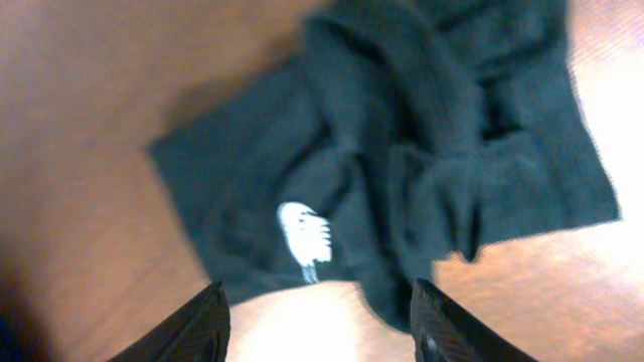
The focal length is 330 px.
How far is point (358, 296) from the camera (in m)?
0.243
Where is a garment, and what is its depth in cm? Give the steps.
Location: (410, 131)
Opposite edges: (202, 259), (565, 61)
Size in the image = √((565 − 202)² + (259 − 61)²) = 413 px
Real size ≈ 27.2 cm
Depth = focal length × real size ÷ size in the image = 330 × 27.2 ÷ 413 = 21.7 cm
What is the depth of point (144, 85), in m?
0.256
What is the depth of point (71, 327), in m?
0.347
